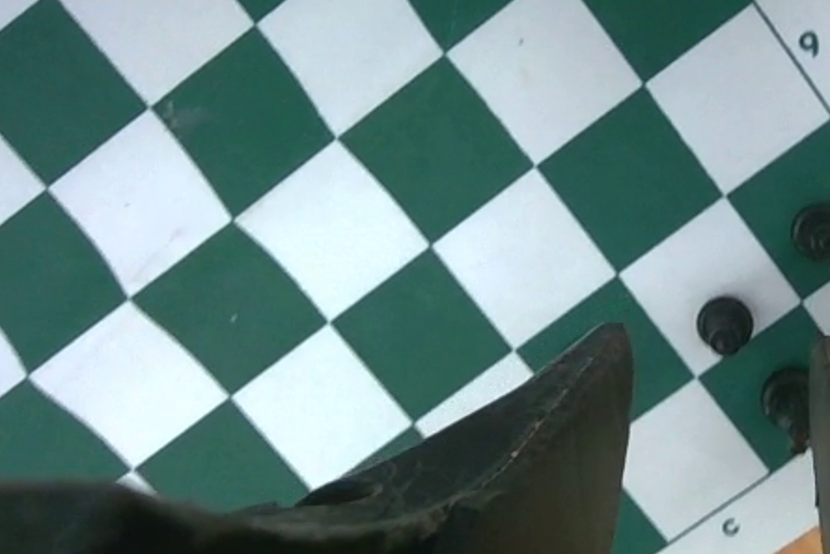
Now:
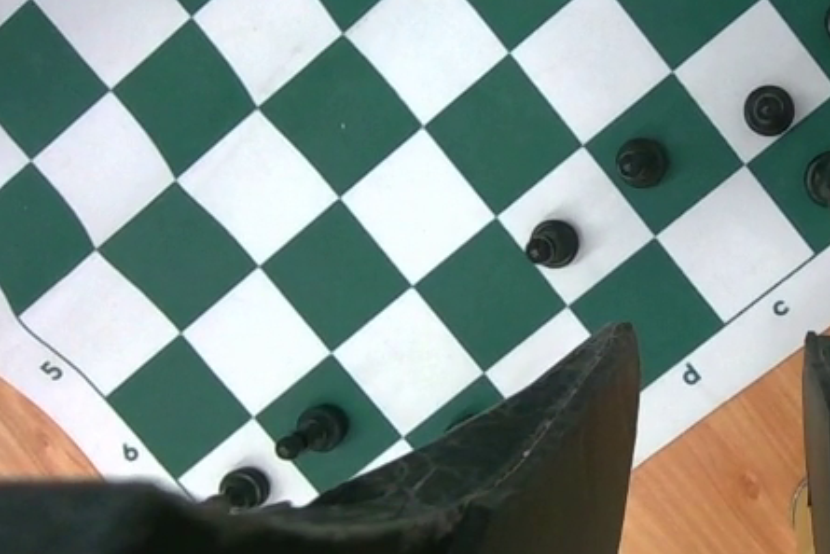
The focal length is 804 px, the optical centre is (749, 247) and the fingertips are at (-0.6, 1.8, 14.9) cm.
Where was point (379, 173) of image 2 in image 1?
[277, 371]
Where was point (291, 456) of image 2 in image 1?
out of view
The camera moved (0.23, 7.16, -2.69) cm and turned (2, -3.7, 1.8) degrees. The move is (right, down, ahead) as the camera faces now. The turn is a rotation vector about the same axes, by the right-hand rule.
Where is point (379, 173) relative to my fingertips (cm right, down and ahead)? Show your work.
Match in image 1: (277, 371)
Lens distortion: small
Without the rotation = (277, 371) rotated by (-2, 3.7, -1.8) degrees = (346, 409)
Disparity in y = 409 − 173 = 236 px
Pixels from centre = 409 − 247 = 162 px
Depth = (focal length × move down − pixels from centre × move ahead) / disparity = (804 × 7.16 − 162 × (-2.69)) / 236 = (5756.64 − (-435.78)) / 236 = 6192.42 / 236 = 26.2 cm
Right of the camera = (x − centre x) × depth / focal length = (379 − 749) × 26.2 / 804 = -12.1 cm
Down from the camera = (y − centre y) × depth / focal length = (173 − 247) × 26.2 / 804 = -2.4 cm
From the fingertips = (right, down, depth) − fingertips = (-12.1, -2.4, 26.2) − (-0.6, 1.8, 14.9) = (-11.5, -4.2, 11.3) cm
Would the fingertips close on that exact spot? no
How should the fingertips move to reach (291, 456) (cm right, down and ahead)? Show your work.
Match in image 1: out of view, so can't triangulate
Estimated depth ≈ 25.0 cm
Right of the camera ≈ -14.4 cm
Down from the camera ≈ 6.6 cm
From the fingertips = (right, down, depth) − fingertips = (-14.4, 6.6, 25.0) − (-0.6, 1.8, 14.9) = (-13.8, 4.8, 10.1) cm
Would the fingertips close on that exact spot? no
